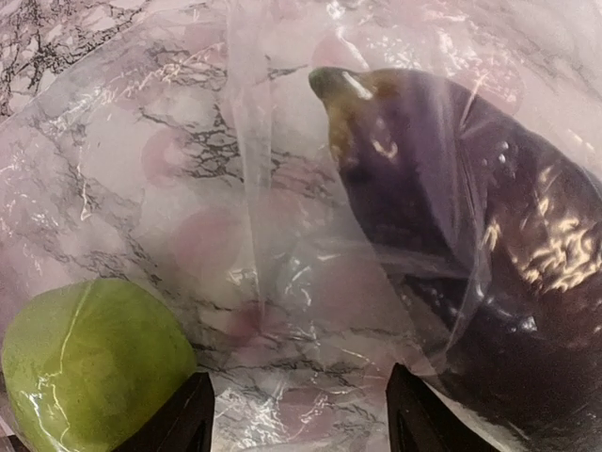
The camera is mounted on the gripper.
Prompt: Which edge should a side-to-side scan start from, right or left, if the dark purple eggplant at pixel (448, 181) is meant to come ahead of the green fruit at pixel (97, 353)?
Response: Right

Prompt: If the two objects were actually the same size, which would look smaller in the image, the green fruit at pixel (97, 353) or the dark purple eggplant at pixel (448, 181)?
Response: The dark purple eggplant

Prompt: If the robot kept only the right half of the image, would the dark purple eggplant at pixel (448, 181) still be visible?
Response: Yes

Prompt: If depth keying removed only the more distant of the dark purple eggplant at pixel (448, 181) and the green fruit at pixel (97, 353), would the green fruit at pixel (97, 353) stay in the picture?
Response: Yes

